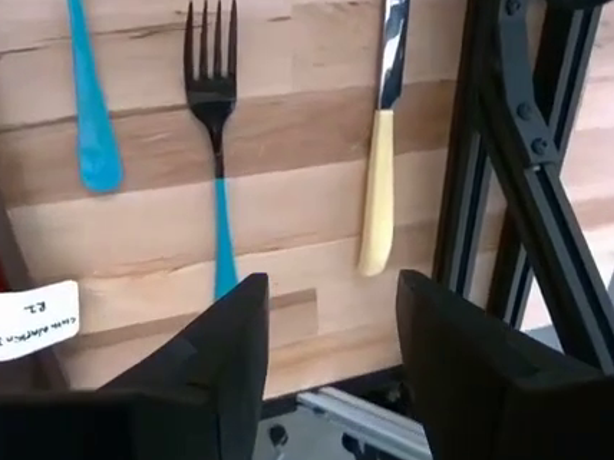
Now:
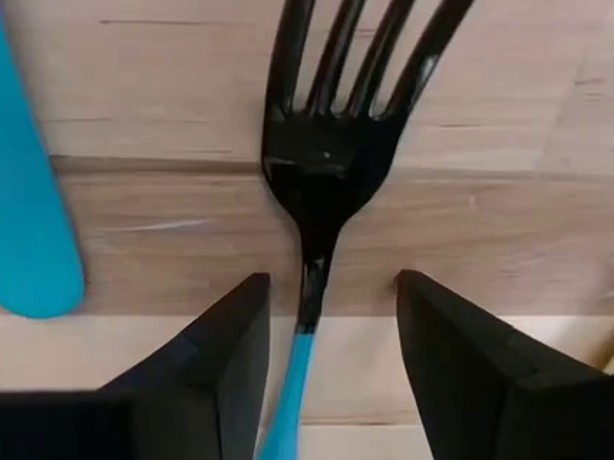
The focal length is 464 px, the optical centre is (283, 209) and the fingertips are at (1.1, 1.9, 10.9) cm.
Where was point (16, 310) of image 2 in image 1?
[92, 189]
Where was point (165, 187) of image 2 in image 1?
[152, 120]
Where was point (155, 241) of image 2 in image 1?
[150, 147]
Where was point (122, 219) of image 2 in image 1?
[135, 138]
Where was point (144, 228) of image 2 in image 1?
[145, 140]
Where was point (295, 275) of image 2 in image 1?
[209, 156]
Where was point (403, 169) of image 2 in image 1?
[241, 99]
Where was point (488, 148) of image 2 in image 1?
[270, 85]
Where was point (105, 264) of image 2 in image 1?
[130, 162]
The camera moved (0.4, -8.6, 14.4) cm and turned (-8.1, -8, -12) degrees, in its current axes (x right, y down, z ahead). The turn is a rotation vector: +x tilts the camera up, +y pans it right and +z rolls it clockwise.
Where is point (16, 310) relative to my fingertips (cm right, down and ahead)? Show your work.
In image 1: (92, 189)
Lens distortion: small
Without the rotation = (92, 189) rotated by (8.1, 8, 12) degrees = (175, 93)
Parallax in y = 93 − 310 = -217 px
Pixels from centre = 93 − 209 = -116 px
Depth = (focal length × move down − pixels from centre × move ahead) / parallax = (464 × (-8.6) − (-116) × 14.4) / (-217) = (-3990.4 − (-1670.4)) / (-217) = -2320 / (-217) = 10.7 cm
Right of the camera = (x − centre x) × depth / focal length = (16 − 283) × 10.7 / 464 = -6.2 cm
Down from the camera = (y − centre y) × depth / focal length = (310 − 209) × 10.7 / 464 = 2.3 cm
Offset = (right, down, depth) − fingertips = (-6.2, 2.3, 10.7) − (1.1, 1.9, 10.9) = (-7.3, 0.4, -0.2) cm
Is that point where the fingertips would close? no
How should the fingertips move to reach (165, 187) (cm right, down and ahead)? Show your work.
In image 1: (152, 120)
Lens distortion: small
Without the rotation = (152, 120) rotated by (8.1, 8, 12) degrees = (244, 34)
Parallax in y = 34 − 187 = -153 px
Pixels from centre = 34 − 209 = -175 px
Depth = (focal length × move down − pixels from centre × move ahead) / parallax = (464 × (-8.6) − (-175) × 14.4) / (-153) = (-3990.4 − (-2520)) / (-153) = -1470.4 / (-153) = 9.6 cm
Right of the camera = (x − centre x) × depth / focal length = (165 − 283) × 9.6 / 464 = -2.4 cm
Down from the camera = (y − centre y) × depth / focal length = (187 − 209) × 9.6 / 464 = -0.5 cm
Offset = (right, down, depth) − fingertips = (-2.4, -0.5, 9.6) − (1.1, 1.9, 10.9) = (-3.5, -2.4, -1.3) cm
Is that point where the fingertips would close? no
